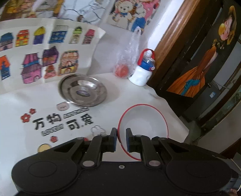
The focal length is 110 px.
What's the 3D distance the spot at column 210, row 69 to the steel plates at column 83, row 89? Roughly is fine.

128 cm.

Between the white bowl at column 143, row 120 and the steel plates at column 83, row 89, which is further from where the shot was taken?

The steel plates.

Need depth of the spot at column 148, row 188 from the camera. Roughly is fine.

4 cm.

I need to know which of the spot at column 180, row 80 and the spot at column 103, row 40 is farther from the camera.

The spot at column 180, row 80.

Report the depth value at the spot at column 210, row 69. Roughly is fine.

91 cm.

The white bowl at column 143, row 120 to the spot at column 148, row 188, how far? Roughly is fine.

16 cm.

